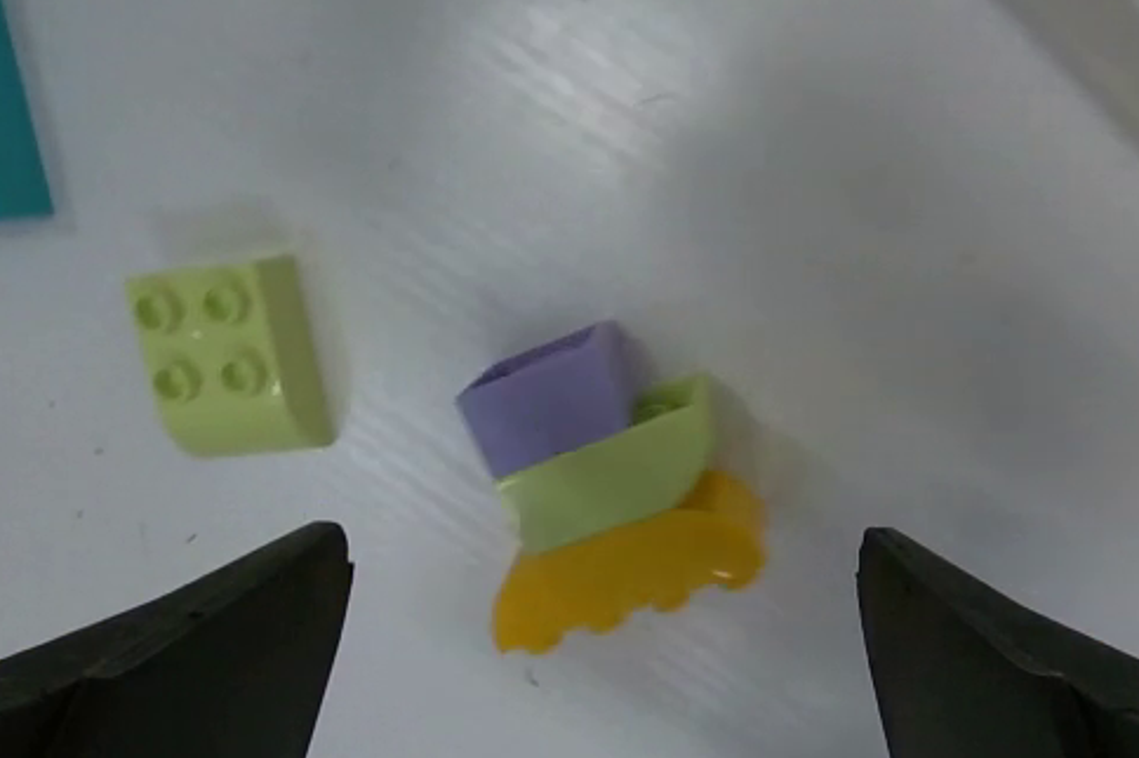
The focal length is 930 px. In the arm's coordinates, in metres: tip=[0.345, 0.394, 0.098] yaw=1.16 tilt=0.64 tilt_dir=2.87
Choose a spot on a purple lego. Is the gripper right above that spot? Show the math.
Purple lego: pixel (554, 399)
Going straight down, the gripper lands at: (630, 468)
Error right in the image ~ -0.016 m
Error up in the image ~ 0.014 m
Image right, in the arm's axes = (cos(yaw), sin(yaw)) = (cos(1.16), sin(1.16)) = (0.399, 0.917)
Image up, in the arm's axes = (-sin(yaw), cos(yaw)) = (-0.917, 0.399)
Move = error right * image right + error up * image up = -0.016 * (0.399, 0.917) + 0.014 * (-0.917, 0.399) = (-0.019, -0.009) m
Target = tip + move = (0.345, 0.394) + (-0.019, -0.009) = (0.326, 0.385) m
Length of the move = sqrt((-0.019)**2 + (-0.009)**2) = 0.021 m
Lined up (within 0.02 m)? 0.021 >= 0.02, so no
